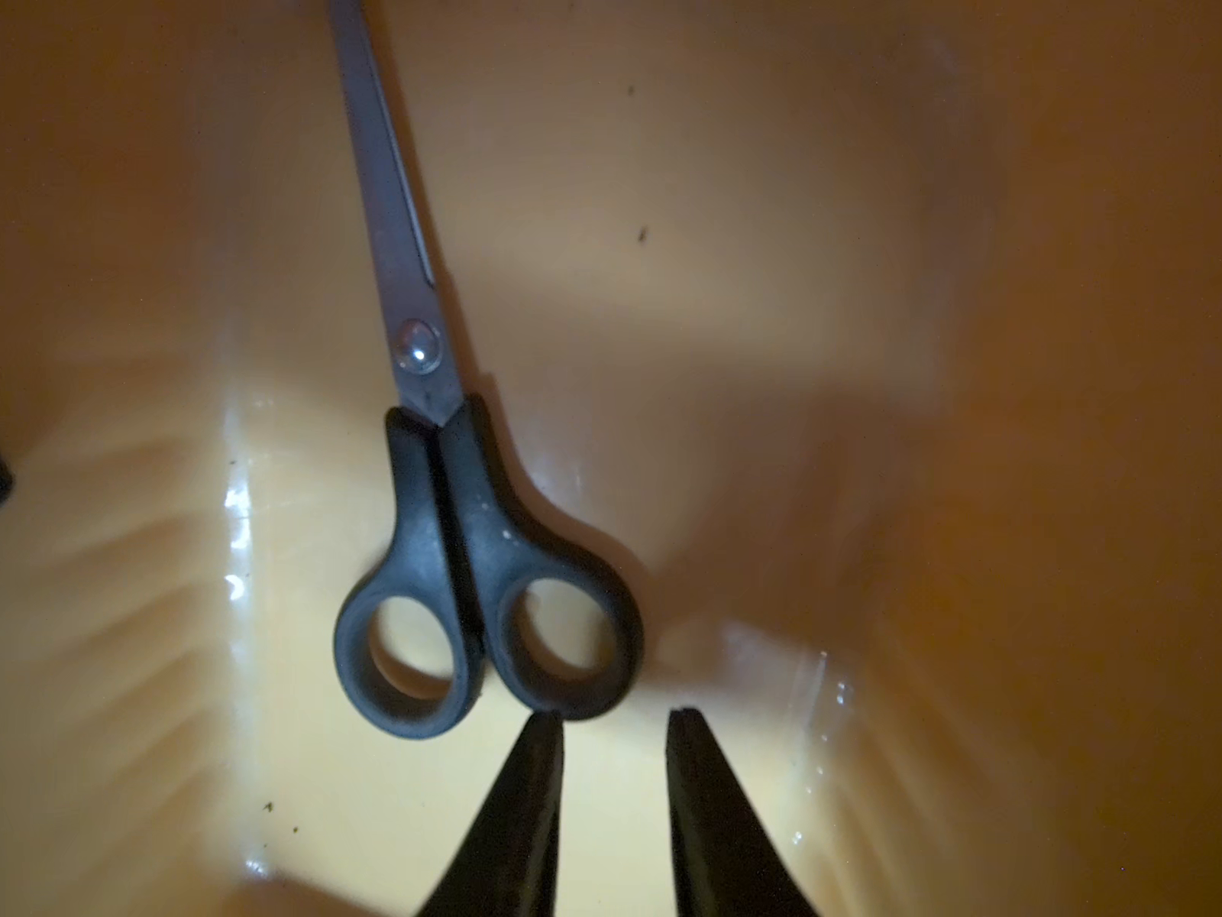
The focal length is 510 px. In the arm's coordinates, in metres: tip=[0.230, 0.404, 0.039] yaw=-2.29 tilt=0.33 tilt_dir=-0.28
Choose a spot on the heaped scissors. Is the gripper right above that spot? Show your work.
Heaped scissors: pixel (471, 549)
Spot straight below the gripper: (623, 680)
Gap right in the picture ≈ -0.035 m
Gap up in the picture ≈ 0.026 m
Picture right, in the arm's axes = (cos(yaw), sin(yaw)) = (cos(-2.29), sin(-2.29)) = (-0.659, -0.752)
Picture up, in the arm's axes = (-sin(yaw), cos(yaw)) = (0.752, -0.659)
Move = gap right * picture right + gap up * picture up = -0.035 * (-0.659, -0.752) + 0.026 * (0.752, -0.659) = (0.043, 0.009) m
Target = tip + move = (0.230, 0.404) + (0.043, 0.009) = (0.273, 0.413) m
Length of the move = sqrt(0.043^2 + 0.009^2) = 0.044 m
Lined up (within 0.02 m)? 0.044 >= 0.02, so no
